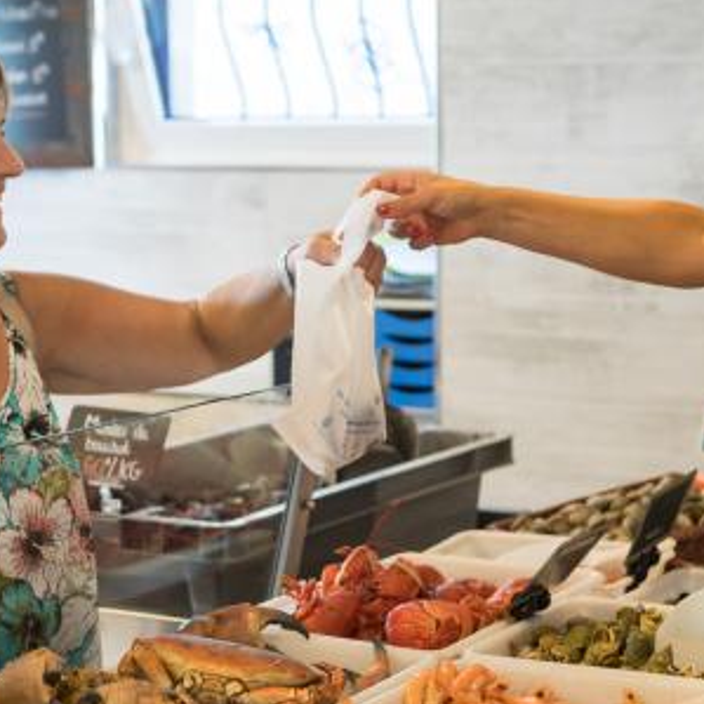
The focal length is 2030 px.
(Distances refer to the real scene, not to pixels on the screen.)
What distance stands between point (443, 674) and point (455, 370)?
157 inches

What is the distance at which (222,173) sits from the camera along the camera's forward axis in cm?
770

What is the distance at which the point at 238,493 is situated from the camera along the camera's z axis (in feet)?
8.99

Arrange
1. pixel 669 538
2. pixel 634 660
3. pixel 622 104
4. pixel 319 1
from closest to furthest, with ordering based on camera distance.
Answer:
pixel 634 660, pixel 669 538, pixel 622 104, pixel 319 1

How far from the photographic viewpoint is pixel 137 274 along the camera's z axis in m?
7.97

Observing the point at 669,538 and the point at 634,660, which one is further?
the point at 669,538

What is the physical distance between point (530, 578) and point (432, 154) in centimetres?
466

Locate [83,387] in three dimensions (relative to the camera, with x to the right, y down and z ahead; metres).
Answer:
(-0.38, 0.05, 2.91)

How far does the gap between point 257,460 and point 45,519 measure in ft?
1.60

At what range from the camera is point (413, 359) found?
687 centimetres

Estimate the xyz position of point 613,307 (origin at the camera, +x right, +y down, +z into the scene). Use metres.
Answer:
(0.77, -0.13, 5.94)

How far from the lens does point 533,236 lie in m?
2.84

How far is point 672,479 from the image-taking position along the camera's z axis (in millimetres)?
3138

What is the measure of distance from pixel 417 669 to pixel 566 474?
378 cm

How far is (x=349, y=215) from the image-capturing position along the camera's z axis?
109 inches

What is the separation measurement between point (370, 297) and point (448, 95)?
3535 mm

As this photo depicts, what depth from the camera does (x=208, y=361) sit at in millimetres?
2990

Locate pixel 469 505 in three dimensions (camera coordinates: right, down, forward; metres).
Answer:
(0.21, 0.28, 3.67)

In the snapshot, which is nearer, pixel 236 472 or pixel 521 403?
pixel 236 472

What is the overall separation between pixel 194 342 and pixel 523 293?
3240 millimetres

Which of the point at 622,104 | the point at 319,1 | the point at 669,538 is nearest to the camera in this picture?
the point at 669,538

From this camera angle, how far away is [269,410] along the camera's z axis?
2.74 metres

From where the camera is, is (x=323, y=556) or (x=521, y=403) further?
(x=521, y=403)
